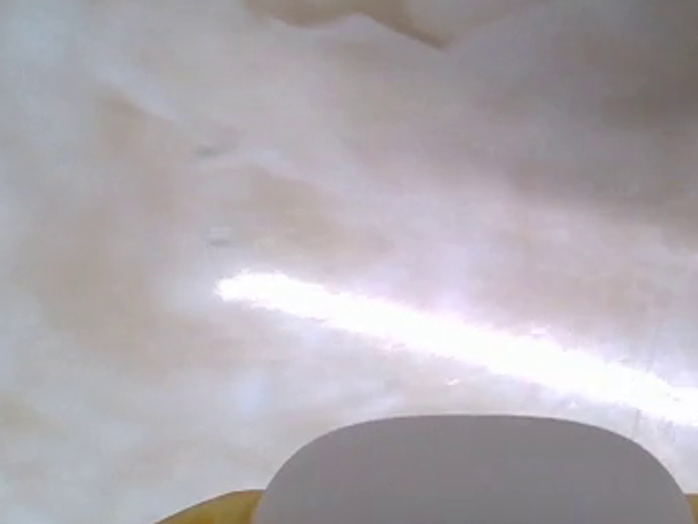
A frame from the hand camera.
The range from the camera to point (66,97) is seventeen centimetres.
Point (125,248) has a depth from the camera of eighteen centimetres.
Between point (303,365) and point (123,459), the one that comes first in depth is point (303,365).
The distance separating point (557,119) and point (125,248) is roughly ten centimetres.
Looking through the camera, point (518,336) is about sixteen centimetres away.
